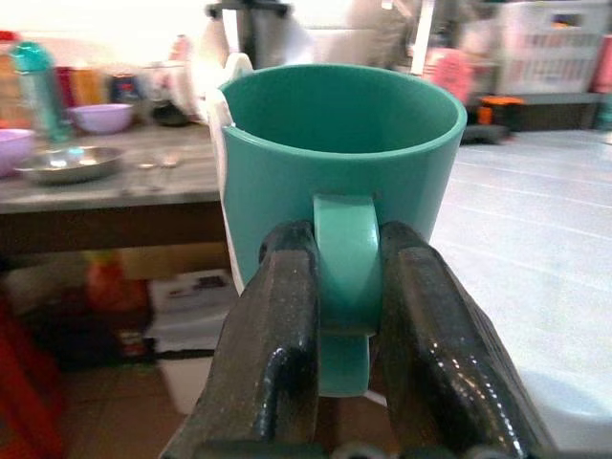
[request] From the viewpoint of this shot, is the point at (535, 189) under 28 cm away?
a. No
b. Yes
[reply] a
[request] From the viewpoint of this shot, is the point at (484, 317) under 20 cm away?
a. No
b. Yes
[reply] b
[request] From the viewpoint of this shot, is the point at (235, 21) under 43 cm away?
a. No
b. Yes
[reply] a
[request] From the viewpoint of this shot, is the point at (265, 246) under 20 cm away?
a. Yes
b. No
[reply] a
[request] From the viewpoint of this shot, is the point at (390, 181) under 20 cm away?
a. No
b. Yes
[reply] b
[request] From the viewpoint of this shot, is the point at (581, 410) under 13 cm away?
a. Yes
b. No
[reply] b
